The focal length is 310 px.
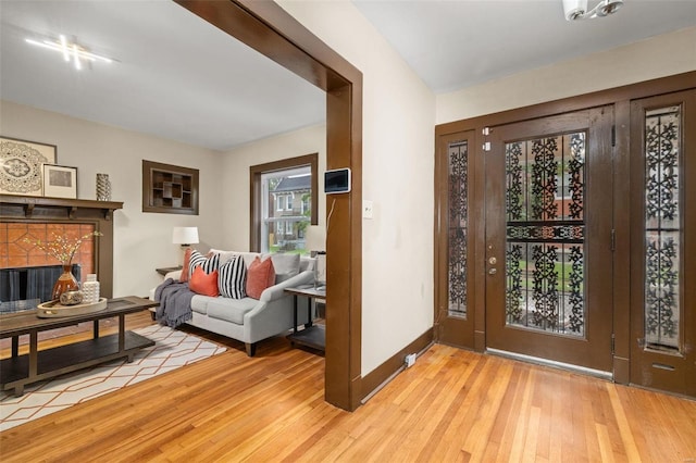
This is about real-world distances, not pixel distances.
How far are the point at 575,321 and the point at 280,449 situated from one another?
245 cm

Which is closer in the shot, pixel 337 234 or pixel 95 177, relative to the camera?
pixel 337 234

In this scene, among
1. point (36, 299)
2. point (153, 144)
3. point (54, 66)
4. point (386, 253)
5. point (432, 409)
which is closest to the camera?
point (432, 409)

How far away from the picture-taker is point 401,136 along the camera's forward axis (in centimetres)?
258

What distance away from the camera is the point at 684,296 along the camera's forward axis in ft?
7.18

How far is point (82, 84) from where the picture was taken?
3.19m

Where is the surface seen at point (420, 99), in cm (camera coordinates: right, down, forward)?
(67, -122, 288)

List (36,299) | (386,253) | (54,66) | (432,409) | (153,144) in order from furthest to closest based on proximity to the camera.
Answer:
(153,144), (36,299), (54,66), (386,253), (432,409)

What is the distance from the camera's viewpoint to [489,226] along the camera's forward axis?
2881 millimetres

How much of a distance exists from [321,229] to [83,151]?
334 cm

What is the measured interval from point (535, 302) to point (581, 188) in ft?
3.35

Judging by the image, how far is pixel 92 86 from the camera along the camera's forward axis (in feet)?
10.6

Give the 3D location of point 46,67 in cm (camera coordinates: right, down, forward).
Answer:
(-278, -151, 287)

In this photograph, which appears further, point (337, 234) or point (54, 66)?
point (54, 66)

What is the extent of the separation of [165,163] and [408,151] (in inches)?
165

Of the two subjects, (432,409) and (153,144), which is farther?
(153,144)

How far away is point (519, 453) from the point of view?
63.5 inches

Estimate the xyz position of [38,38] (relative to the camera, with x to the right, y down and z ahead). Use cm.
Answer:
(-239, -149, 241)

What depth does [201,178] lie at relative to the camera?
550 centimetres

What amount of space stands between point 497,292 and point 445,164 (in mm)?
1327

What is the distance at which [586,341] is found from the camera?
249 centimetres

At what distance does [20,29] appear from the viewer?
2.32 meters

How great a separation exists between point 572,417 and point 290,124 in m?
4.28
